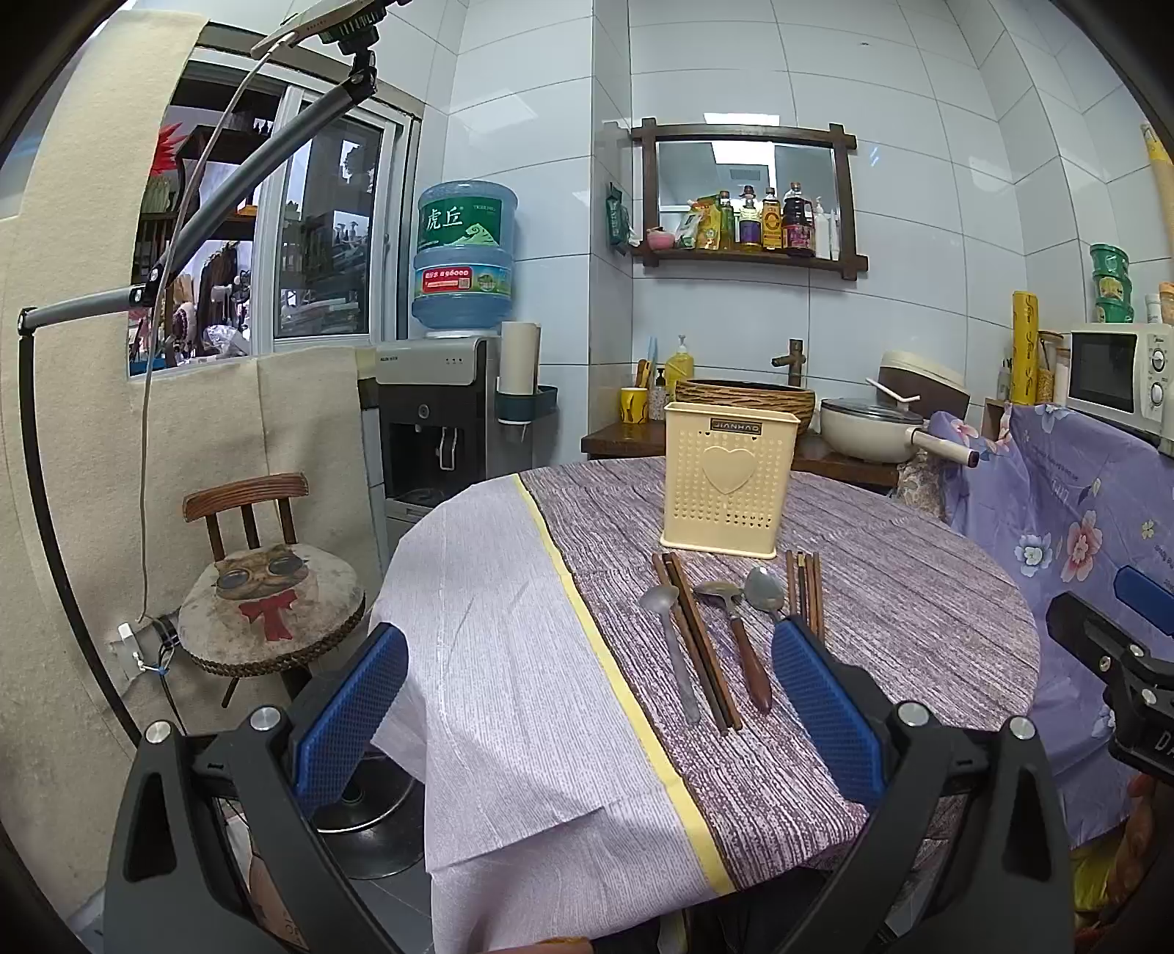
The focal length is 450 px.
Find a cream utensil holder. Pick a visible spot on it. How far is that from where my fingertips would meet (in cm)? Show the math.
Where the fingertips would meet: at (587, 610), depth ≈ 13.1 cm
Cream utensil holder: at (727, 472), depth ≈ 44.7 cm
Forward = object depth − fingertip depth = 44.7 − 13.1 = 31.6 cm
Right of the fingertips ≈ 14.3 cm
Down from the fingertips ≈ -5.7 cm
Distance = √(forward² + right² + down²) = √(31.6² + 14.3² + (-5.7)²) = 35.2 cm
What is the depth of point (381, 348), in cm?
98.7
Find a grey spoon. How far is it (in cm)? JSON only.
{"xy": [658, 601], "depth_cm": 36.8}
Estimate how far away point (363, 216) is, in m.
0.952
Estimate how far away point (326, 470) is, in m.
0.935
